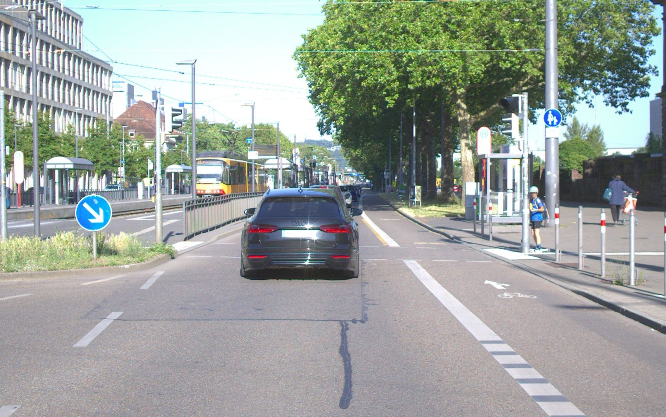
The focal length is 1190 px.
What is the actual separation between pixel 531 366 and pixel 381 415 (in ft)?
8.65

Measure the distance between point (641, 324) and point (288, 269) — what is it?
19.0ft

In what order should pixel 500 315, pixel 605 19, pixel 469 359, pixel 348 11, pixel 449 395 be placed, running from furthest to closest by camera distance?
pixel 348 11 > pixel 605 19 > pixel 500 315 > pixel 469 359 > pixel 449 395

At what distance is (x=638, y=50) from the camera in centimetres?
6070

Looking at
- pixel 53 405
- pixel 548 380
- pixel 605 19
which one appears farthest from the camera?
pixel 605 19

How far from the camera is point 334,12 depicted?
216 feet

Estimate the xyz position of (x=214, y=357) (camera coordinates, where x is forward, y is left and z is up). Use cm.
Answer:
(1065, 104, -136)

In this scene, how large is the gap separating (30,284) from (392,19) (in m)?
39.6

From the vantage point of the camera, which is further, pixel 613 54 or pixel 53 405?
pixel 613 54

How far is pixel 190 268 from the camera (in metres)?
20.7

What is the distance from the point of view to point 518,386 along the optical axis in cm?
928

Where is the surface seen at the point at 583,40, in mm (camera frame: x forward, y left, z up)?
(58595, -12460, 8033)

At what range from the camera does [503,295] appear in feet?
54.7

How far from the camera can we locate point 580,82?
65.6 metres

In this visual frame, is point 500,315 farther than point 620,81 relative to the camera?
No

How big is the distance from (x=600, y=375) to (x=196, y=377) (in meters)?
3.33

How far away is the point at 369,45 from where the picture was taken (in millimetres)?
52768

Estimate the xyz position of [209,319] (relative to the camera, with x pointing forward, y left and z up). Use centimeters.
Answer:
(1360, 139, -131)

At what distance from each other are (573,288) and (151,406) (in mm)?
10647

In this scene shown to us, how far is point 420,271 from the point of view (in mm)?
20834

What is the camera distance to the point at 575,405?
8.55m

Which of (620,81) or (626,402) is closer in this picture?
(626,402)

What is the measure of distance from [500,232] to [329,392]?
28.1 meters
